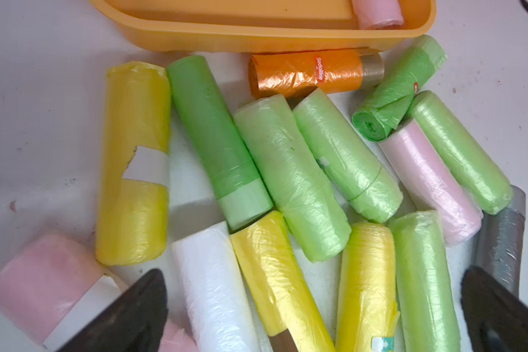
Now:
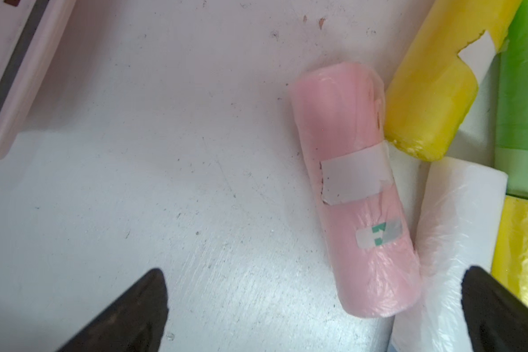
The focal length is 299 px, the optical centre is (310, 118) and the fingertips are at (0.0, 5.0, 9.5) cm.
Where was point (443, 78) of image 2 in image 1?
[124, 199]
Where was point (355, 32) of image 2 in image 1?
[54, 192]
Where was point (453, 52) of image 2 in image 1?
[120, 175]
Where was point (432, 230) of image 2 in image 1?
[187, 303]
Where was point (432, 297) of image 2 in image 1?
out of view
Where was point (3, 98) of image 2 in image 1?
out of view
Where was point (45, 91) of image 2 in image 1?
out of view
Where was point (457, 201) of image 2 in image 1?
[188, 273]
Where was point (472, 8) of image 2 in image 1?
[125, 130]
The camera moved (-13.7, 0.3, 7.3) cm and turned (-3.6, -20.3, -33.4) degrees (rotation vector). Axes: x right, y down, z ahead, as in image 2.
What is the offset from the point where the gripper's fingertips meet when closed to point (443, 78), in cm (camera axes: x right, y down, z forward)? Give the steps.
In image 1: (124, 199)
Lens distortion: small
With the camera's turn undone = (124, 199) rotated by (3.6, 20.3, 33.4) degrees = (238, 99)
Shift in x = 238 - 443 = -205 px
Pixels from centre = 238 - 310 = -72 px
Depth = (focal length * move right - pixels from centre * move ahead) / shift = (299 * (-13.7) - (-72) * 7.3) / (-205) = (-4096.3 - (-525.6)) / (-205) = -3570.7 / (-205) = 17.4 cm
Right of the camera ~ 7.8 cm
Down from the camera ~ -2.1 cm
Offset = (right, down, depth) - fingertips = (7.8, -2.1, 17.4) - (0.0, 5.0, 9.5) = (7.8, -7.1, 7.9) cm
Would closing now pinch that exact spot? no
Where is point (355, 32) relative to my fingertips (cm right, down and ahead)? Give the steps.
In image 1: (54, 192)
Lens distortion: small
With the camera's turn undone = (54, 192) rotated by (3.6, 20.3, 33.4) degrees = (202, 64)
Shift in x = 202 - 355 = -153 px
Pixels from centre = 202 - 310 = -108 px
Depth = (focal length * move right - pixels from centre * move ahead) / shift = (299 * (-13.7) - (-108) * 7.3) / (-153) = (-4096.3 - (-788.4)) / (-153) = -3307.9 / (-153) = 21.6 cm
Right of the camera ~ 3.2 cm
Down from the camera ~ -5.8 cm
Offset = (right, down, depth) - fingertips = (3.2, -5.8, 21.6) - (0.0, 5.0, 9.5) = (3.2, -10.8, 12.1) cm
Would closing now pinch that exact spot? no
